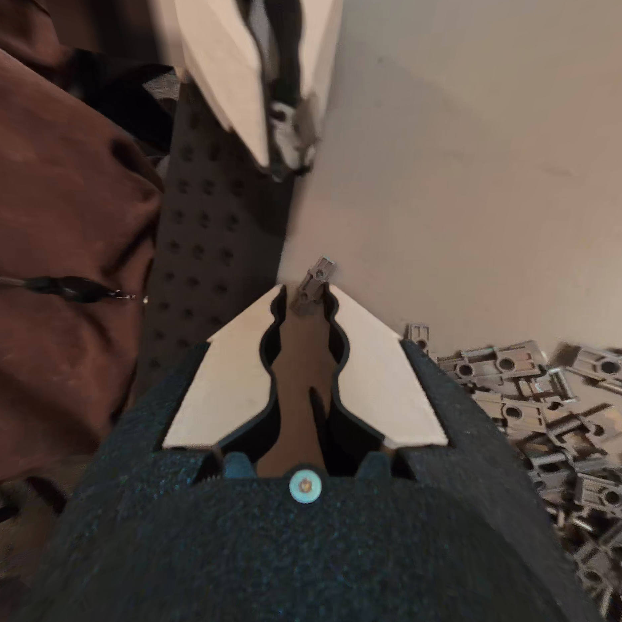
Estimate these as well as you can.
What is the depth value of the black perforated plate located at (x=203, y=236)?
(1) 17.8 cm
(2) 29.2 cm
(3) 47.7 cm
(1)
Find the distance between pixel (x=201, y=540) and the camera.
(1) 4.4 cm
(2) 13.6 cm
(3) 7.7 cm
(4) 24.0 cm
(1)
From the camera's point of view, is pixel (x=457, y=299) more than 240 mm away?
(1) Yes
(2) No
(2)
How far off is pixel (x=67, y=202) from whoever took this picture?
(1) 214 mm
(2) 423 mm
(1)
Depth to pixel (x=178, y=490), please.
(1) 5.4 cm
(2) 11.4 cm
(1)
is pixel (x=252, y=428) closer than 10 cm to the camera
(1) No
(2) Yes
(2)
